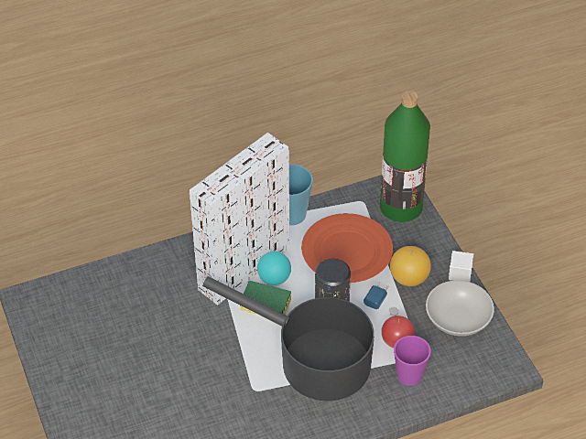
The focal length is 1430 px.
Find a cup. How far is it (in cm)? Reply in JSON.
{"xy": [411, 358], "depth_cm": 266.3}
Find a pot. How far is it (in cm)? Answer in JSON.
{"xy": [317, 343], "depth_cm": 270.7}
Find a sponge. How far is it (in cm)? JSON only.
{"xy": [268, 296], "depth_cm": 275.2}
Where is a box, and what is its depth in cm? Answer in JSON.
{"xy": [241, 214], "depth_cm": 265.5}
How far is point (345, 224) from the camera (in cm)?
289.6
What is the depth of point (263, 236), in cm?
276.3
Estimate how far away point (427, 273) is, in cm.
276.9
